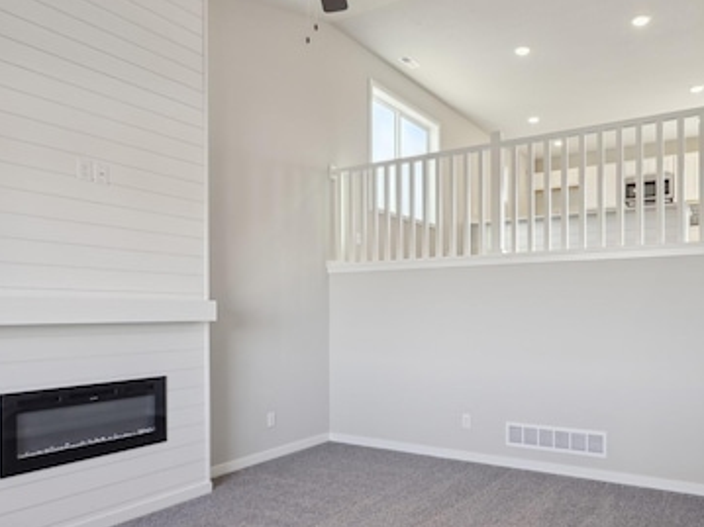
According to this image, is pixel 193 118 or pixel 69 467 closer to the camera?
pixel 69 467

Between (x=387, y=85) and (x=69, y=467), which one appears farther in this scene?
(x=387, y=85)

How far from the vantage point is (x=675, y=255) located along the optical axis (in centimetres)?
337

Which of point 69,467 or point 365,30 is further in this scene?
point 365,30

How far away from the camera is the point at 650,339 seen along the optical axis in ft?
11.2

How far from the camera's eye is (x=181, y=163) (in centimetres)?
368

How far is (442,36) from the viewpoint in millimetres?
5376

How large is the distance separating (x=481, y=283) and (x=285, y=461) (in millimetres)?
2079

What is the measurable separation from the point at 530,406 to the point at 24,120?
349cm

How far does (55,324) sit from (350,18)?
361 centimetres

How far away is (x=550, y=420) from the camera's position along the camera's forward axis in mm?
3759

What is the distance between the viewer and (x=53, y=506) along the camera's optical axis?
116 inches

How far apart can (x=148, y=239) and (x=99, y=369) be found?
792mm

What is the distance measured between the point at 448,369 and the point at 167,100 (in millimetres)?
2694

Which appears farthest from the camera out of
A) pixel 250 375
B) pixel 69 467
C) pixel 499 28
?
pixel 499 28

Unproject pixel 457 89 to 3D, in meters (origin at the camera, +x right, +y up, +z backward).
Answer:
(1.30, 2.04, -6.61)

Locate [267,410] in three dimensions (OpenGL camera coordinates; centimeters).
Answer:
(-64, -118, -440)

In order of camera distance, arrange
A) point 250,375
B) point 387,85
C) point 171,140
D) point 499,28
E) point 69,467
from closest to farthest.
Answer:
point 69,467, point 171,140, point 250,375, point 499,28, point 387,85

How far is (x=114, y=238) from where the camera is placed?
3347 millimetres

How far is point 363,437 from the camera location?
471 centimetres

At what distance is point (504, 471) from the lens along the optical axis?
3805 millimetres

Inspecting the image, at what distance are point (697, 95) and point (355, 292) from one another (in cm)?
489

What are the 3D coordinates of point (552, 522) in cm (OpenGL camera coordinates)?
(113, -146, -283)
